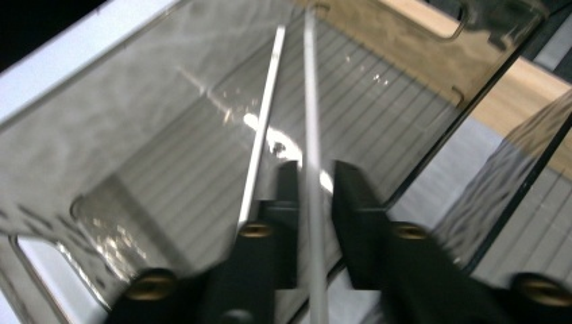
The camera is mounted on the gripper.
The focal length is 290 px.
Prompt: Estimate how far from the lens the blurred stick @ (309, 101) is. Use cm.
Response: roughly 21.5 centimetres

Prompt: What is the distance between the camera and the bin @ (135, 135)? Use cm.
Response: roughly 20.0 centimetres

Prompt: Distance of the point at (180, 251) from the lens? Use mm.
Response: roughly 185 millimetres

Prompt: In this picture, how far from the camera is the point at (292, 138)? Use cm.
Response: roughly 20.9 centimetres

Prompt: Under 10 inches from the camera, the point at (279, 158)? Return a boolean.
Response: true

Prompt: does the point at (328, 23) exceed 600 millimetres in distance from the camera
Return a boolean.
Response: false

